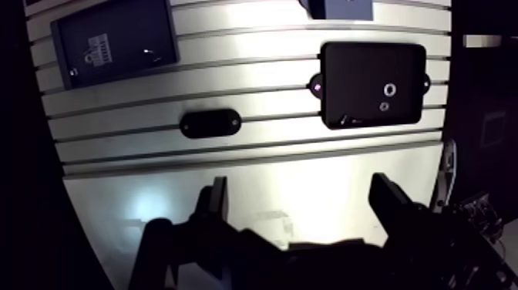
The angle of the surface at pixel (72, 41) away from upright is 87 degrees.
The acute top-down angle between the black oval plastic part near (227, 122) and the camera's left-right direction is 4 degrees.
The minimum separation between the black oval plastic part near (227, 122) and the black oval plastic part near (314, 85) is 123 millimeters.
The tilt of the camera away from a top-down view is 22 degrees.
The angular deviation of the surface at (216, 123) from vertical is 78 degrees.
